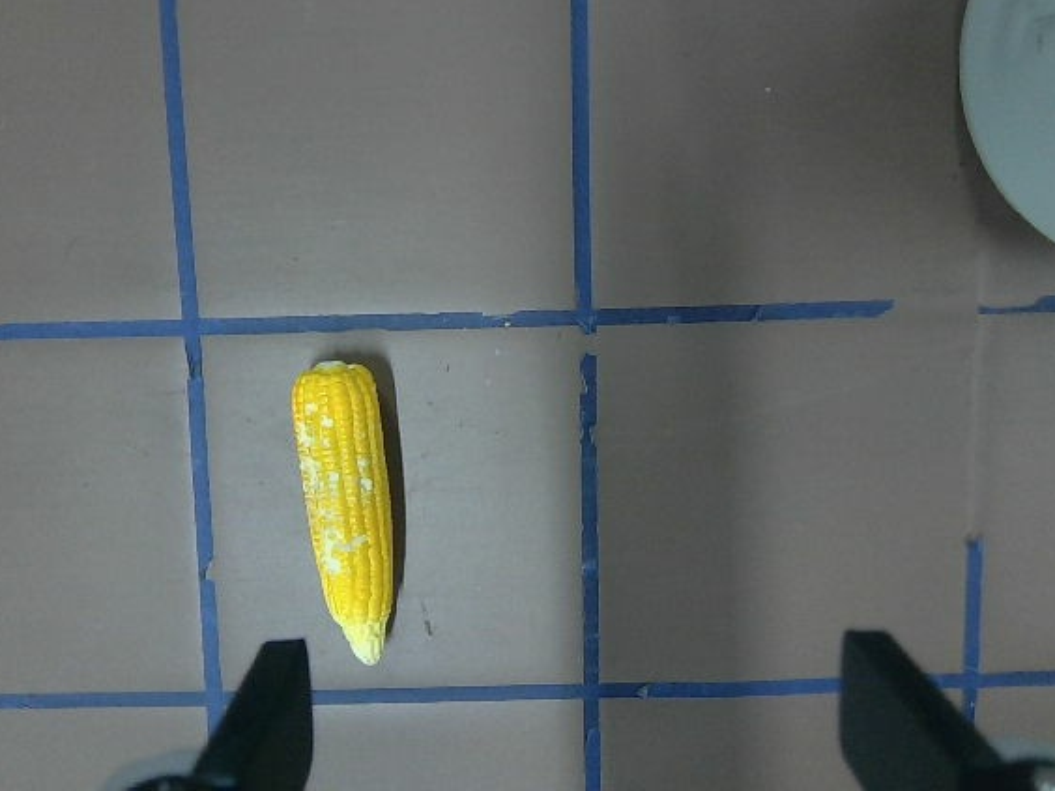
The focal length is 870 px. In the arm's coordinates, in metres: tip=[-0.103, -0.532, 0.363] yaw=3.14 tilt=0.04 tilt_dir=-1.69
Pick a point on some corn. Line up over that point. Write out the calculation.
Corn: pixel (335, 402)
Going straight down, the gripper lands at: (523, 397)
Error right in the image ≈ -0.106 m
Error up in the image ≈ 0.005 m
Image right, in the arm's axes = (cos(yaw), sin(yaw)) = (cos(3.14), sin(3.14)) = (-1.000, 0.002)
Image up, in the arm's axes = (-sin(yaw), cos(yaw)) = (-0.002, -1.000)
Move = error right * image right + error up * image up = -0.106 * (-1.000, 0.002) + 0.005 * (-0.002, -1.000) = (0.106, -0.005) m
Target = tip + move = (-0.103, -0.532) + (0.106, -0.005) = (0.003, -0.537) m
Distance to move = sqrt(0.106^2 + (-0.005)^2) = 0.106 m
Lined up before the move (within 0.02 m)? 0.106 >= 0.02, so no
